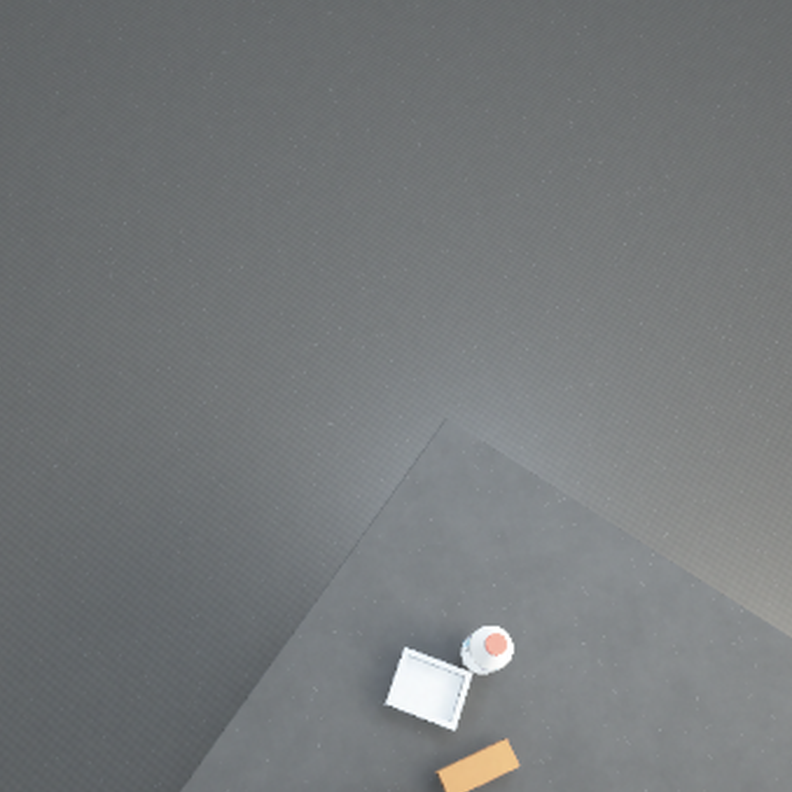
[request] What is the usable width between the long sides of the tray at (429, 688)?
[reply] 69 mm
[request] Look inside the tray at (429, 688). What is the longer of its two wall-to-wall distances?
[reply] 89 mm
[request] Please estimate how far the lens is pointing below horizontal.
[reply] 65°
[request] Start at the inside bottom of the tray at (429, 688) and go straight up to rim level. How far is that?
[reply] 17 mm
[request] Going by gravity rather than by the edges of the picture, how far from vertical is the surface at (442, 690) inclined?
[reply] 89°
